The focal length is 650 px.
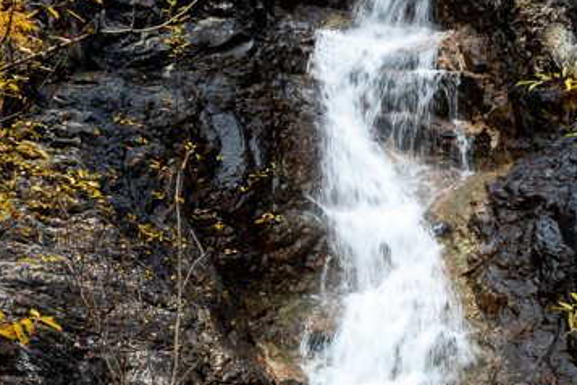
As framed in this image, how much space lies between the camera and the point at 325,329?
10277mm

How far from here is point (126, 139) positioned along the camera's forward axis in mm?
10597

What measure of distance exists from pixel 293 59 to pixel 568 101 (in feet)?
19.3

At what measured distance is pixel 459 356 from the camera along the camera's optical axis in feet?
31.2

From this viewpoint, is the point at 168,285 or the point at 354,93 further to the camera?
the point at 354,93

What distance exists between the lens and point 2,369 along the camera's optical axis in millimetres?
6702

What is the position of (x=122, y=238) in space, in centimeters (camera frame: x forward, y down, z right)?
(883, 62, -212)

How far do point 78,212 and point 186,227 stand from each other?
145 cm

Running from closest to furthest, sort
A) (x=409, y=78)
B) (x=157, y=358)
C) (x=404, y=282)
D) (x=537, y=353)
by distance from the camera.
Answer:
(x=157, y=358) → (x=537, y=353) → (x=404, y=282) → (x=409, y=78)

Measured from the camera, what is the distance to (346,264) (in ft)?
37.0

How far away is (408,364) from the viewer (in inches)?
379

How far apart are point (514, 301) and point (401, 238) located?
254 centimetres

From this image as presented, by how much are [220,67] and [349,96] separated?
3140 millimetres

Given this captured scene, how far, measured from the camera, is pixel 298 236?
11361 millimetres

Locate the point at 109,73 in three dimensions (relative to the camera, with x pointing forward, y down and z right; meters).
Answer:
(11.63, -1.95, -2.93)

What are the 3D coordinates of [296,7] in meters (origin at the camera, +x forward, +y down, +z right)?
(17.69, -4.82, 0.30)

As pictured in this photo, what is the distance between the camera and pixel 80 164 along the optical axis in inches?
390

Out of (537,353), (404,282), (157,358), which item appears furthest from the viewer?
(404,282)

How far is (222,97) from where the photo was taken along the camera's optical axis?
12067 millimetres

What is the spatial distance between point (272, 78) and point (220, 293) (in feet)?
17.7

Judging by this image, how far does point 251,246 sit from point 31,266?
382 cm

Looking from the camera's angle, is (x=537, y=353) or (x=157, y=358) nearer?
(x=157, y=358)

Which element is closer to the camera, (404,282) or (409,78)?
(404,282)
